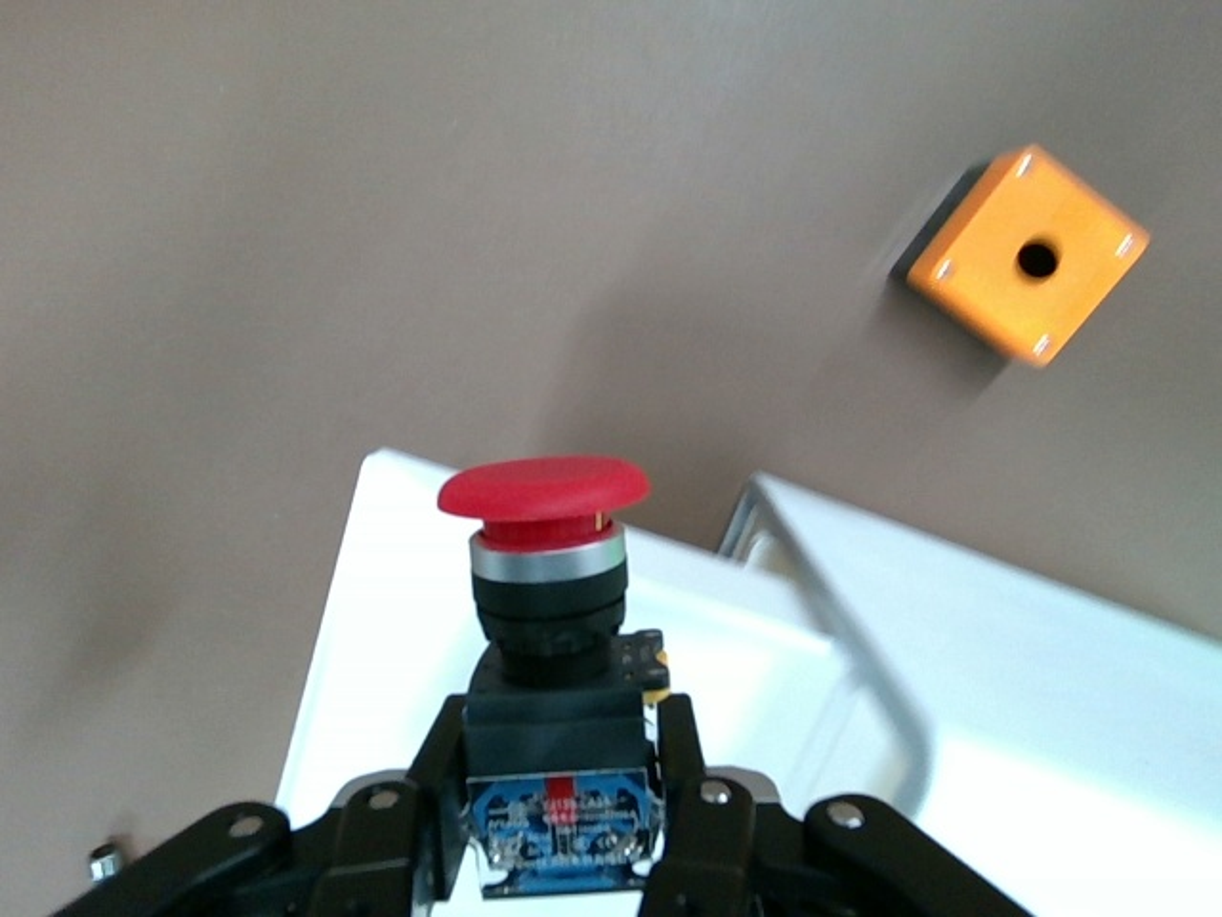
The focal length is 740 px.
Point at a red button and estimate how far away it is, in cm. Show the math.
Position in the image: (545, 493)
Endpoints: (446, 511), (644, 496)
Apparent size = √((644 − 446)² + (511 − 496)²) = 199 px
Actual size ≈ 3.9 cm
Depth = focal length × actual size / apparent size = 740 × 3.9 / 199 = 14.5 cm
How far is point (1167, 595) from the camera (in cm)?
46.6
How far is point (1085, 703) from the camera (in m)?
0.24
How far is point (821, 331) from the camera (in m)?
0.43
